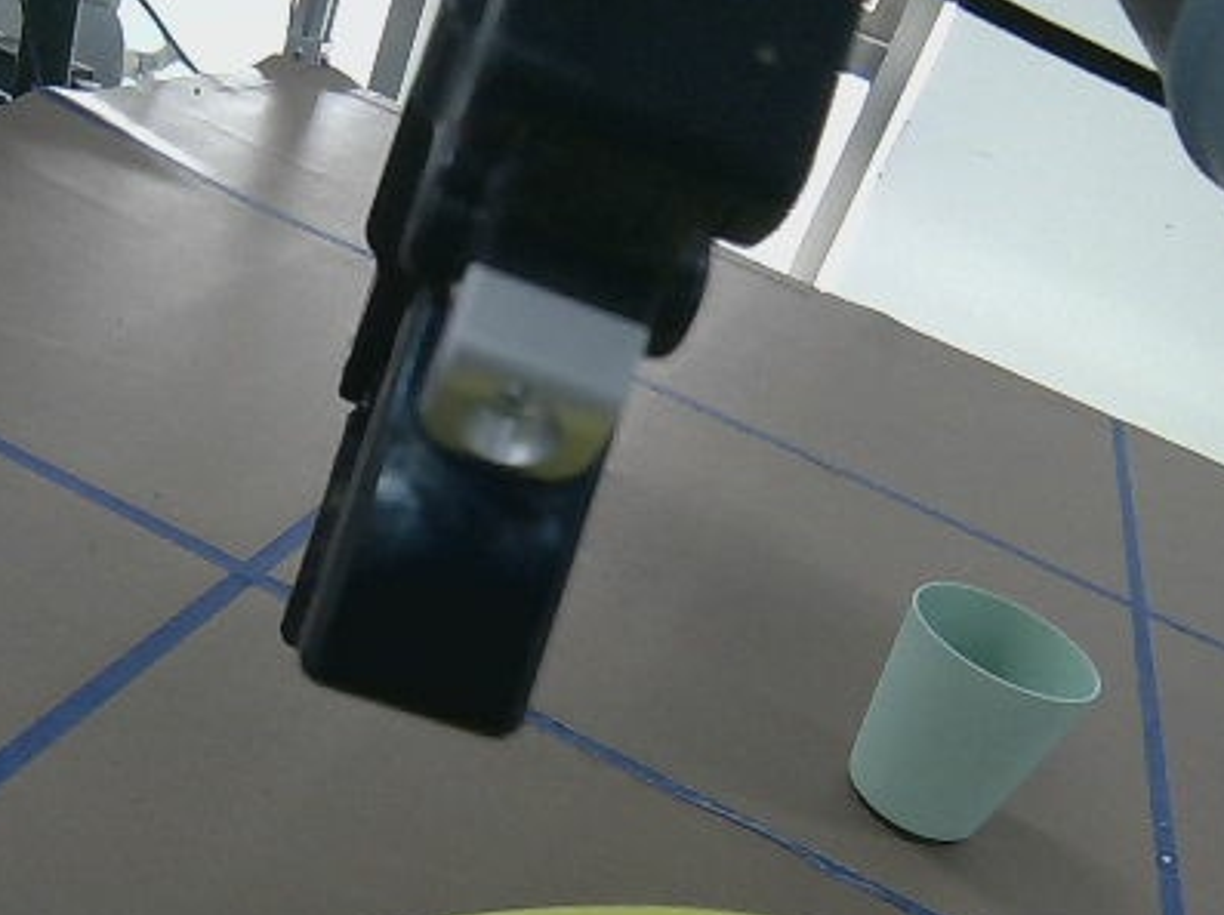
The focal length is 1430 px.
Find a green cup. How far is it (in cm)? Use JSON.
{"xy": [985, 682], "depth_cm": 53.4}
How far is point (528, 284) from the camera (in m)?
0.155
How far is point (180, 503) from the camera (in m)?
0.615
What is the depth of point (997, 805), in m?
0.574
